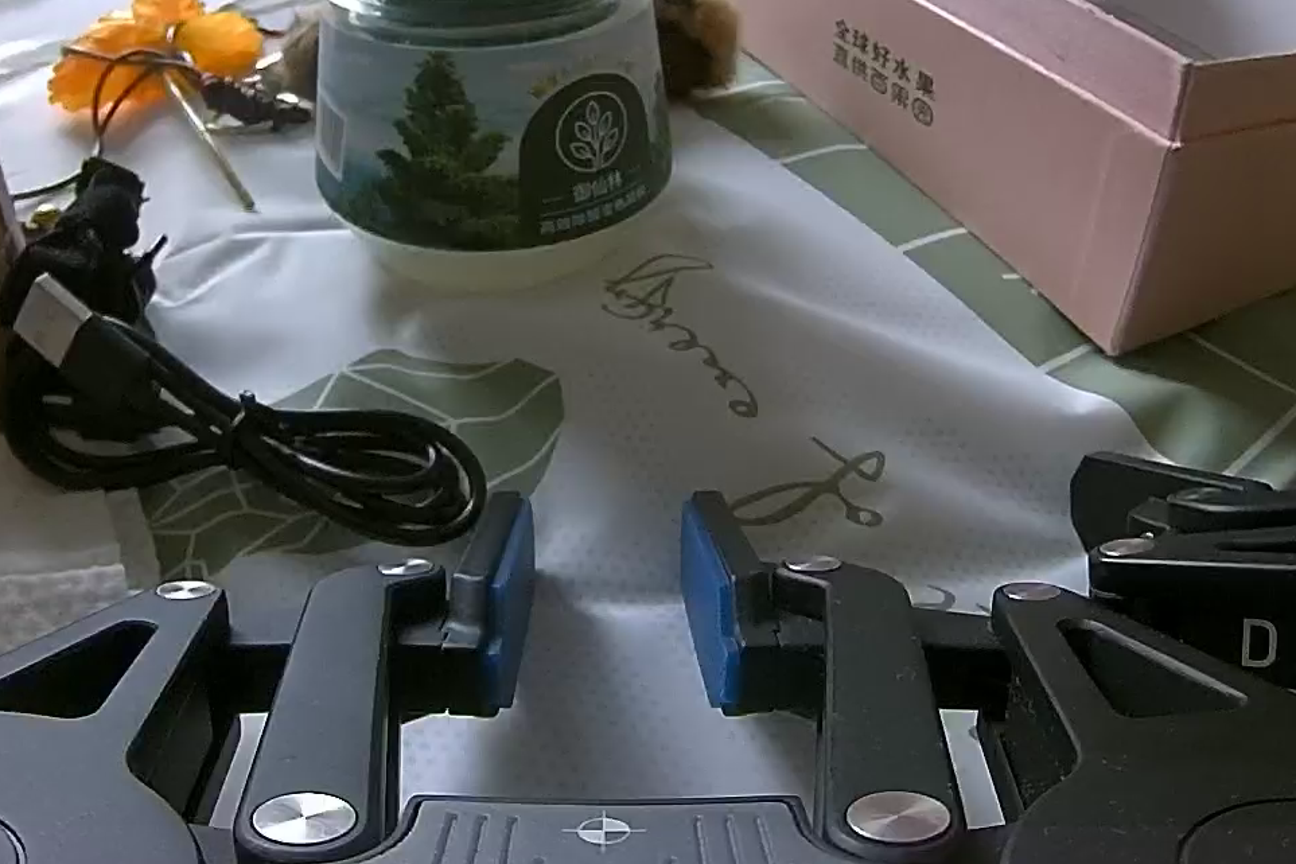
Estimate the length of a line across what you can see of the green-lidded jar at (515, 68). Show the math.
Actual size ≈ 7.6 cm
Edge pixels: (316, 68), (664, 68)
Size in the image = 664 - 316 = 348 px
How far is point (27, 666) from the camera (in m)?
0.072
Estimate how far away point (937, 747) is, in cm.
6.8
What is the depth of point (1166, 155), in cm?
17.3
